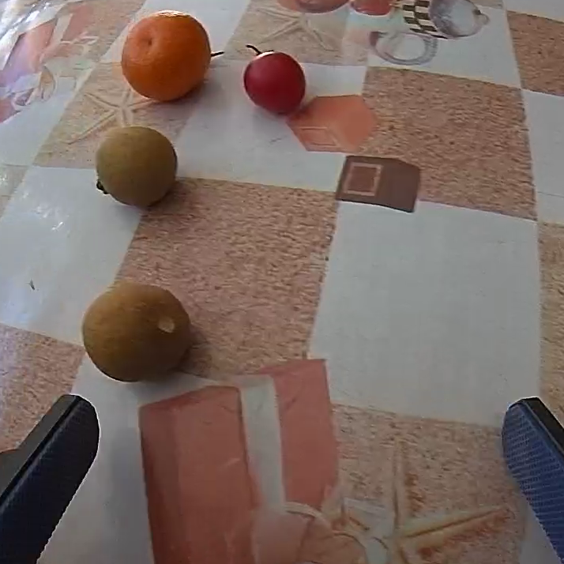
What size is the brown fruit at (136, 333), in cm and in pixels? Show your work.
Real size ≈ 2.4 cm
Edges: (136, 283), (136, 381)
Apparent size = 381 − 283 = 98 px
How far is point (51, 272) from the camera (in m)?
0.14
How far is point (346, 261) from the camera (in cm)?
13.6
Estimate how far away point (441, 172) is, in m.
0.15
